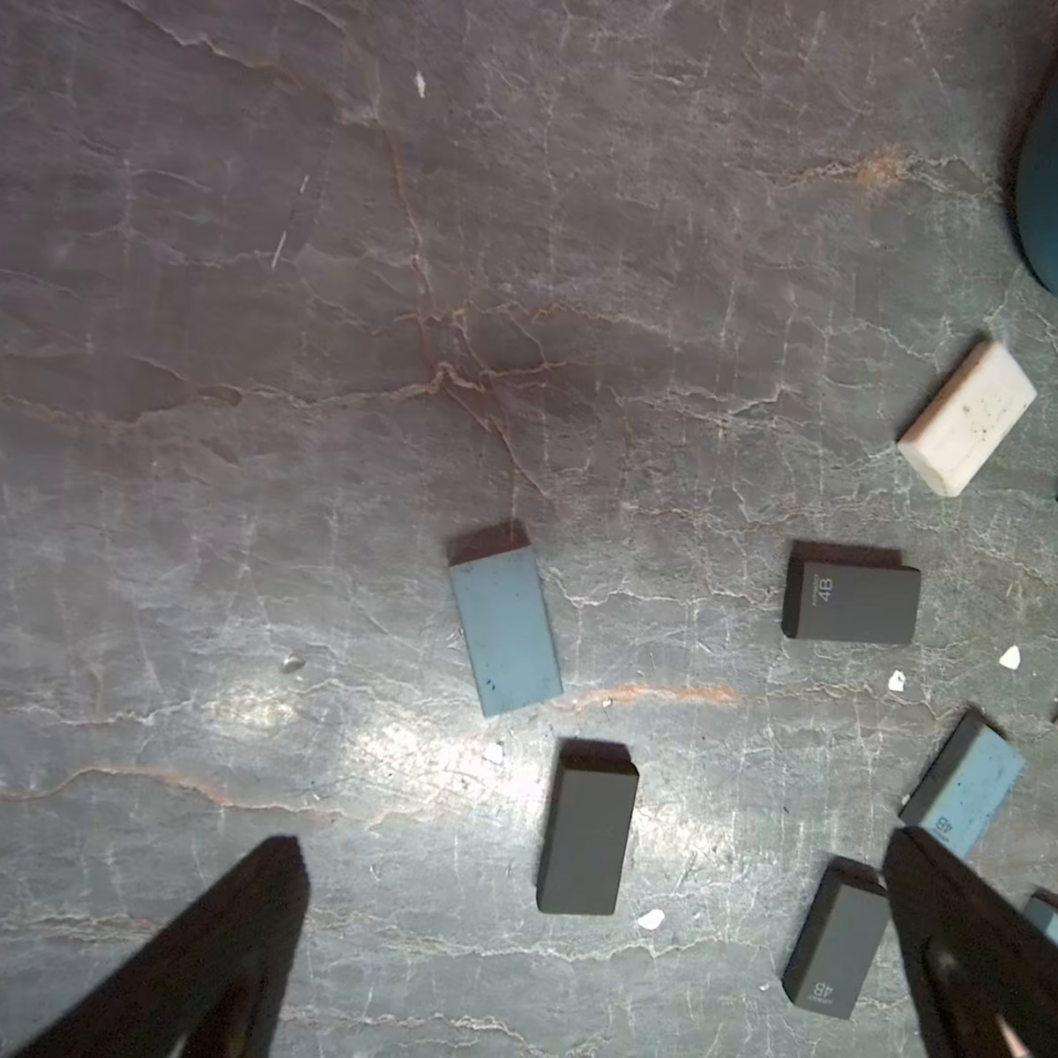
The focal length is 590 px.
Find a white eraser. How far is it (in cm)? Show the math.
Pixel: (973, 413)
Endpoints: (922, 476), (1014, 361)
Apparent size = sqrt((1014 - 922)^2 + (476 - 361)^2) = 147 px
Real size ≈ 4.7 cm
Distance = focal length * real size / apparent size = 590 * 4.7 / 147 = 18.9 cm
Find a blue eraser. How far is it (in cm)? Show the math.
Pixel: (973, 773)
Endpoints: (934, 763), (999, 806)
Apparent size = sqrt((999 - 934)^2 + (806 - 763)^2) = 78 px
Real size ≈ 2.8 cm
Distance = focal length * real size / apparent size = 590 * 2.8 / 78 = 21.2 cm
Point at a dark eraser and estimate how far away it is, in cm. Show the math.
Pixel: (844, 927)
Endpoints: (811, 1010), (865, 877)
Apparent size = sqrt((865 - 811)^2 + (1010 - 877)^2) = 144 px
Real size ≈ 4.8 cm
Distance = focal length * real size / apparent size = 590 * 4.8 / 144 = 19.7 cm
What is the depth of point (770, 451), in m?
0.195
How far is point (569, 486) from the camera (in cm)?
18.3
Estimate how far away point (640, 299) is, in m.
0.181
